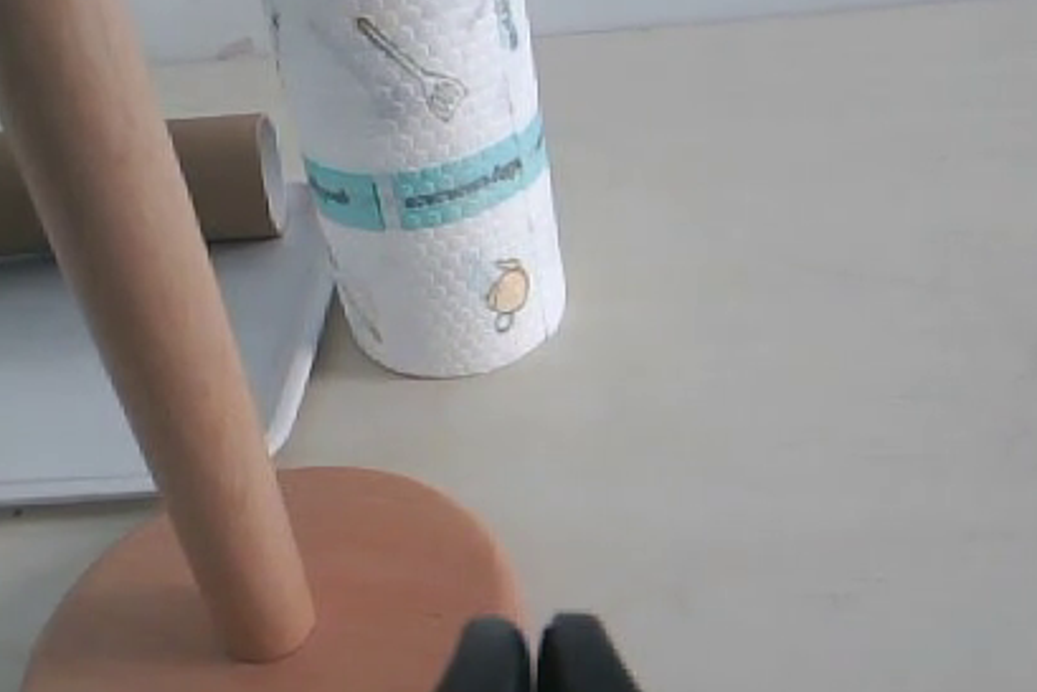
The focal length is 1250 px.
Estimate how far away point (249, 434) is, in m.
0.277
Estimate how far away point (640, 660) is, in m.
0.326
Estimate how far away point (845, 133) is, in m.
0.542
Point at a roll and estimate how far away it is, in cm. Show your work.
Location: (414, 100)
Edges: (287, 105), (535, 69)
Size in pixels = √((535 - 287)² + (105 - 69)²) = 251 px
Real size ≈ 7.9 cm
Distance = focal length · real size / size in pixels = 1250 · 7.9 / 251 = 39.3 cm
